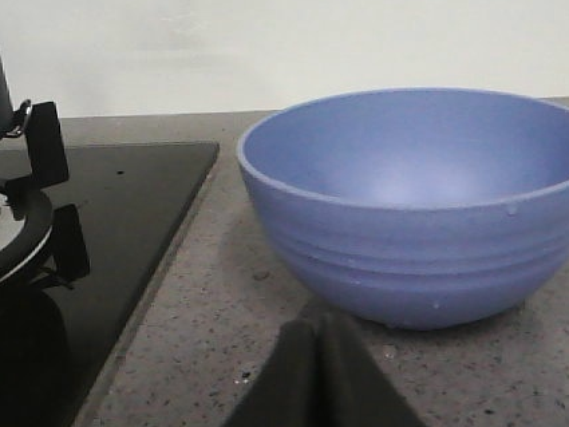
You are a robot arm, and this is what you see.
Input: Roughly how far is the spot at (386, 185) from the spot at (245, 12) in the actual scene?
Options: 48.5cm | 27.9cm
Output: 27.9cm
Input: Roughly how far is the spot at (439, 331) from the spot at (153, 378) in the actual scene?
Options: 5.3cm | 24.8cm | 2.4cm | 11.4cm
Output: 11.4cm
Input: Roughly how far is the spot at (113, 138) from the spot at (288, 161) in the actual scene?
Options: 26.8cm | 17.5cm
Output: 26.8cm
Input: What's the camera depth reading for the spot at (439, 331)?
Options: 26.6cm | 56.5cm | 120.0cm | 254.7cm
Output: 26.6cm
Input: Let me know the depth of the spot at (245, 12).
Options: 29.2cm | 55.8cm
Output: 55.8cm
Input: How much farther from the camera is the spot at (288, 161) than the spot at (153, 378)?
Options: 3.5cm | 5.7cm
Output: 5.7cm
